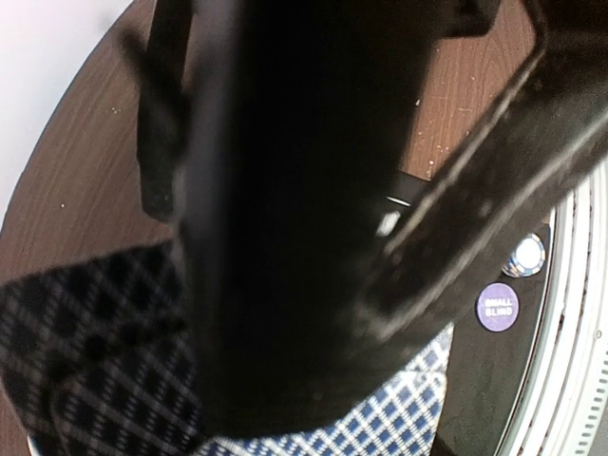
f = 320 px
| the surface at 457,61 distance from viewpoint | 34 centimeters |
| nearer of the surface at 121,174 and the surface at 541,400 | The surface at 541,400 |
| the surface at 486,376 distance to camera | 25 centimeters |
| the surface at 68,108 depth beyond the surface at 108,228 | 5 centimeters |
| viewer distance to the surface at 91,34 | 37 centimeters |
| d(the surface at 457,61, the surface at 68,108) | 55 centimeters |
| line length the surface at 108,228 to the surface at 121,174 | 7 centimeters |
